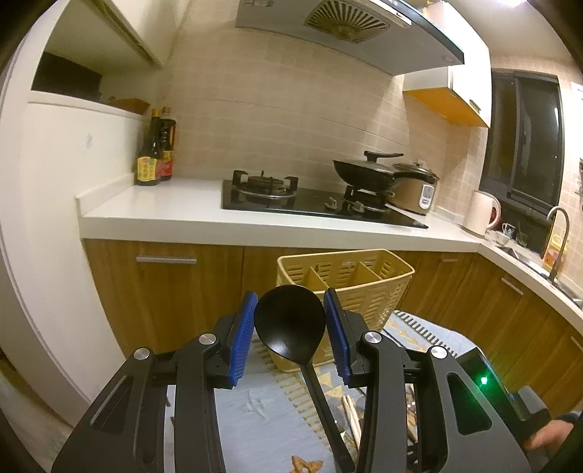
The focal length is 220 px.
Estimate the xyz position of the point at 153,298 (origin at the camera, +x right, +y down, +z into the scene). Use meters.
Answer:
(-0.339, 0.139, 0.461)

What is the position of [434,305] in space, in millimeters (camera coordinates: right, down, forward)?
(678, 305, 876)

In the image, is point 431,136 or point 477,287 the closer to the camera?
point 477,287

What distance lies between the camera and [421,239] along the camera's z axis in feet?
2.034

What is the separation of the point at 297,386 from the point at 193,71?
1.117m

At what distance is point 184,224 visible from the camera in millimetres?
408

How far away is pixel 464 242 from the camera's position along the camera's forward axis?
2.372 ft

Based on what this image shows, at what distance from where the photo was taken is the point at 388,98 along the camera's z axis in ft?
3.220

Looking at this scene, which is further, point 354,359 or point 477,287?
point 477,287

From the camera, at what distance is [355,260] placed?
0.318 metres

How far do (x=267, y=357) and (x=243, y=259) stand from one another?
0.246 meters

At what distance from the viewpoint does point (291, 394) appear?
0.235 meters

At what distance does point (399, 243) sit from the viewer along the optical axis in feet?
1.952

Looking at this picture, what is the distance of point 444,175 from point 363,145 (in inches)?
29.10

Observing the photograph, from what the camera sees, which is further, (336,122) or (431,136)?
(431,136)

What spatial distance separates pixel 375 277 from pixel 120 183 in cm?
71.5

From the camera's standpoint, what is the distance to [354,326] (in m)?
0.089
